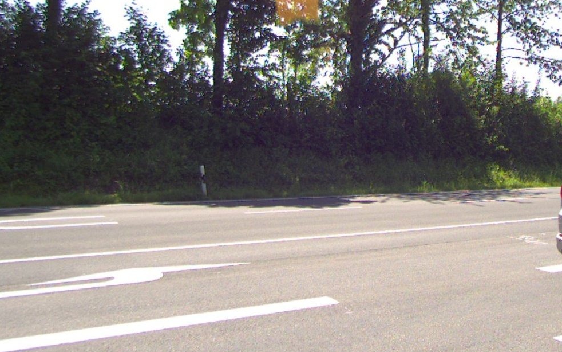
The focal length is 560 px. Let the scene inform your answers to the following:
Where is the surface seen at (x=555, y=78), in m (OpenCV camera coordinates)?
(14.38, -4.85, 28.10)

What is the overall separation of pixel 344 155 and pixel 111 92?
9001mm

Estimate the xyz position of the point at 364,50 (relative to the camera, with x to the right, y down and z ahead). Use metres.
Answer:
(3.99, -5.71, 26.36)

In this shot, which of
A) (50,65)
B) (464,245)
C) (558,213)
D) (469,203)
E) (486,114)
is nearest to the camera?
(558,213)

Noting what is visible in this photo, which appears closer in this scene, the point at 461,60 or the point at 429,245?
the point at 429,245

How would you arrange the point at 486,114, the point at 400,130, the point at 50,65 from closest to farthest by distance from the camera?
1. the point at 50,65
2. the point at 400,130
3. the point at 486,114

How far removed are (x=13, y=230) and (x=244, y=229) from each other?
136 inches

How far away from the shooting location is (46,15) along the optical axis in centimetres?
1924

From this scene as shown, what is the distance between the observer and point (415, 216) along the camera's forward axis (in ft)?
35.6

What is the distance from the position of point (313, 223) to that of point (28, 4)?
13745 mm

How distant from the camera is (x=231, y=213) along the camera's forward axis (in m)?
11.2

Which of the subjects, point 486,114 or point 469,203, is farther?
point 486,114

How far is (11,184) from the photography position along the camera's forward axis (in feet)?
54.2

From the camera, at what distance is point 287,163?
2131 centimetres

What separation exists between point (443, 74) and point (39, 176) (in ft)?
62.2

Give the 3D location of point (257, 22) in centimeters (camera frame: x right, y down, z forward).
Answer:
(-95, -628, 2389)

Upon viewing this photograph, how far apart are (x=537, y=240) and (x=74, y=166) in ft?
49.3

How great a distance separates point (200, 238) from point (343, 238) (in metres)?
2.20

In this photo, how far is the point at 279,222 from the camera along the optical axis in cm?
1018

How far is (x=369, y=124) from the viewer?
23.9 meters

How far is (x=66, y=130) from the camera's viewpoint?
732 inches

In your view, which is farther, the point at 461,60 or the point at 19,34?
the point at 461,60

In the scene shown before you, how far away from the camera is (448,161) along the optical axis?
25.3 m
